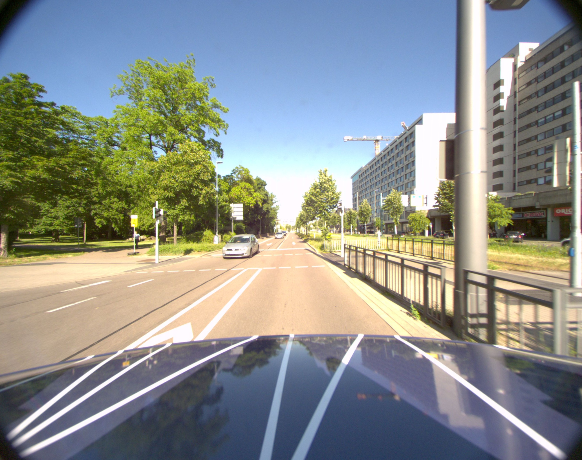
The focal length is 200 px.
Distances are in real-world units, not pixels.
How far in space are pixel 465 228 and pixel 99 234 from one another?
62022 mm

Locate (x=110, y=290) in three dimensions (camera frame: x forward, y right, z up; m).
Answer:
(6.54, -5.81, -1.84)

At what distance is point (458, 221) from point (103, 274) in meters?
12.5

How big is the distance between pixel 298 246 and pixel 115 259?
15.1 m

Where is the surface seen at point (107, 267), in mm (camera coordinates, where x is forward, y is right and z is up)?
(10786, -9763, -1848)

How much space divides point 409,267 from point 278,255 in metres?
8.37

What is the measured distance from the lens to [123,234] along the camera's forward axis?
42.8 meters

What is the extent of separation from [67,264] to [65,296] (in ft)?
28.5

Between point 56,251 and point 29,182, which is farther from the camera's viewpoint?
point 56,251

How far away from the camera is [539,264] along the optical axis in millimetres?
9272

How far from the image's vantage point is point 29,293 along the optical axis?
6.54 meters

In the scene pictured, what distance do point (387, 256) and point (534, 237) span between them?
138 feet

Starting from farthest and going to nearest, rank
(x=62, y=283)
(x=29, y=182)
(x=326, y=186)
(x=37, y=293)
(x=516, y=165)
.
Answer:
1. (x=516, y=165)
2. (x=326, y=186)
3. (x=29, y=182)
4. (x=62, y=283)
5. (x=37, y=293)

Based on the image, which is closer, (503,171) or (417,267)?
(417,267)

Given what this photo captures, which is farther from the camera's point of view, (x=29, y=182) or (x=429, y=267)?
(x=29, y=182)

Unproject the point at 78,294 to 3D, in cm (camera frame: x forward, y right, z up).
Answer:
(615, -643, -188)

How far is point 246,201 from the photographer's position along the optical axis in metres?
30.3

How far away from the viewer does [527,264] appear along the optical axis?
29.4 ft

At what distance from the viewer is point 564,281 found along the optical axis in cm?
629

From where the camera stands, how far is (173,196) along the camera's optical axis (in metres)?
16.1

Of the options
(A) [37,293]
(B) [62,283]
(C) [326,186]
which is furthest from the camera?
(C) [326,186]

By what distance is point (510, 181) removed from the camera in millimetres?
43594

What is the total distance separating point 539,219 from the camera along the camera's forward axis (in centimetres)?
3371
